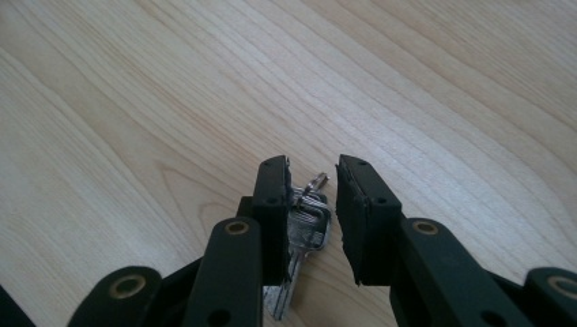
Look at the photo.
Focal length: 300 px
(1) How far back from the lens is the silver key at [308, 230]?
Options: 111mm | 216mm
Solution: 111mm
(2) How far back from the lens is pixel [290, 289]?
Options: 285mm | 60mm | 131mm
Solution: 131mm
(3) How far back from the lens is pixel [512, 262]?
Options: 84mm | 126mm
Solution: 126mm
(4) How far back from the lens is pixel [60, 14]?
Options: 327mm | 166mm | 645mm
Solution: 166mm
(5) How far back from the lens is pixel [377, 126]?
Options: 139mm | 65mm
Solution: 139mm
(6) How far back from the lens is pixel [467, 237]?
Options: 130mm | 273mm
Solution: 130mm
